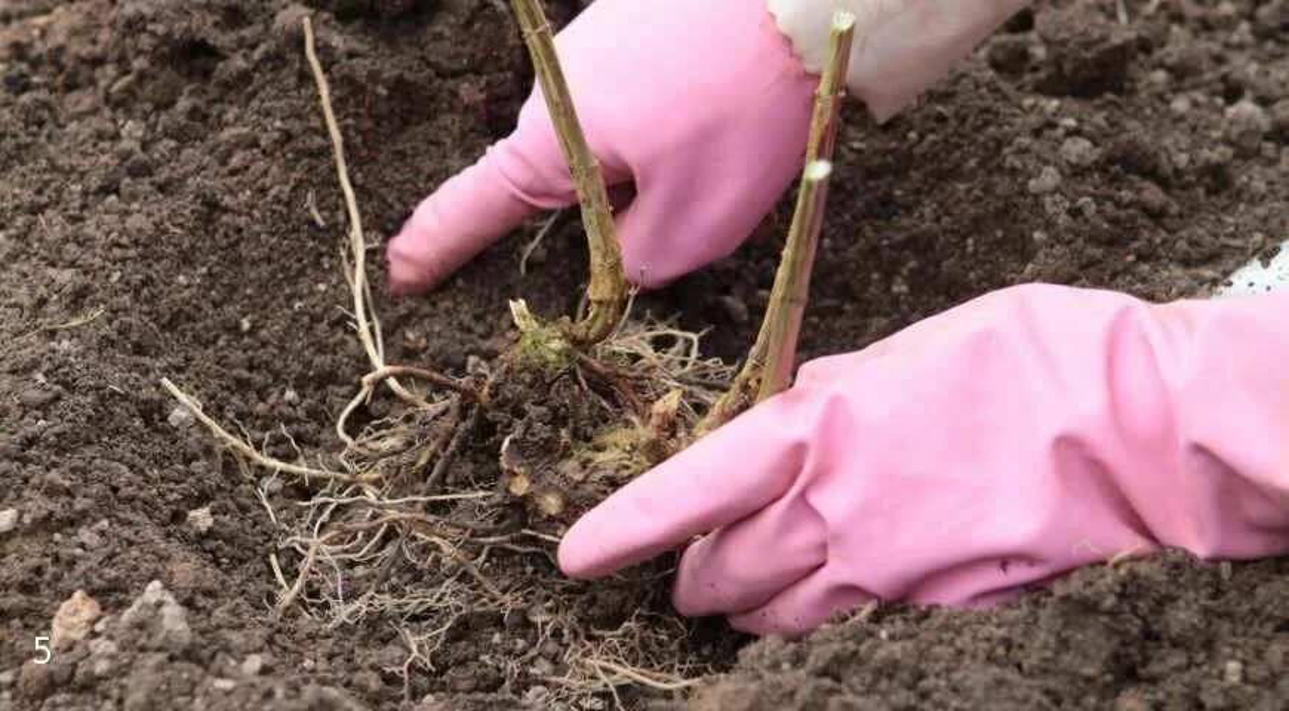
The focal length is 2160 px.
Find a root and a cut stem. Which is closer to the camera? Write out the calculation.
Root: at (354, 228), depth ≈ 73.3 cm
Cut stem: at (796, 248), depth ≈ 56.5 cm
Compare the depths: 56.5 < 73.3
Closer: cut stem
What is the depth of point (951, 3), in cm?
68.3
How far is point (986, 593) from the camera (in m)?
0.574
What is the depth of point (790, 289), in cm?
57.6
